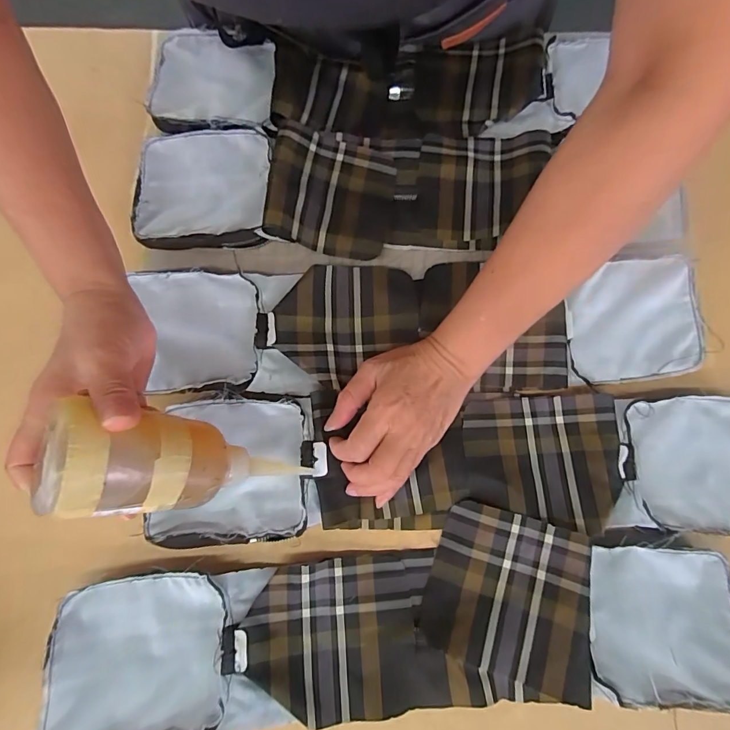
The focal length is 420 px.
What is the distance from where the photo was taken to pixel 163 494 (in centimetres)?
24.9

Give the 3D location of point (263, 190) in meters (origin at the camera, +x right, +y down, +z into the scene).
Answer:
(-0.097, -0.167, 0.420)

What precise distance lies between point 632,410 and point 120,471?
388 mm

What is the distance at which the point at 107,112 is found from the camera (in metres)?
0.468

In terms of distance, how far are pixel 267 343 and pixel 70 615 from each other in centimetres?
25.8

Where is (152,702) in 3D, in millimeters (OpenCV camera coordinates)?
(-156, 248, 308)

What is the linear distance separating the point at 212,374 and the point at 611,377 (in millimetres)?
359

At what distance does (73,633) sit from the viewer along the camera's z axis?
320mm

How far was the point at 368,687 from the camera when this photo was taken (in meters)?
0.319

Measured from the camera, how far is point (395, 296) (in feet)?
1.299

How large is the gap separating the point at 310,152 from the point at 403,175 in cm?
9.3

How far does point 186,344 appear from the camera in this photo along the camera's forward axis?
15.38 inches

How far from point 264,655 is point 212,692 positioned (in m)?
0.042

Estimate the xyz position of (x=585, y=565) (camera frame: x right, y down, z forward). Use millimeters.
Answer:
(171, 156, 315)

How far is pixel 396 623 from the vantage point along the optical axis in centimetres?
33.0

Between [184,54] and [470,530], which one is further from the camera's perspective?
[184,54]

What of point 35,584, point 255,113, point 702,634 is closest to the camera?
point 702,634

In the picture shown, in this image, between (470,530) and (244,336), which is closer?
(470,530)

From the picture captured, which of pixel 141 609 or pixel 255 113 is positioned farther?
pixel 255 113

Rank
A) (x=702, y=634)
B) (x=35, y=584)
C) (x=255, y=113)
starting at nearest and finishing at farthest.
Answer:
(x=702, y=634) < (x=35, y=584) < (x=255, y=113)

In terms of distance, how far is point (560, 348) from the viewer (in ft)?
1.215

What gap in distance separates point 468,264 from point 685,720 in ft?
1.341

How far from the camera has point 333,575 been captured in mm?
339
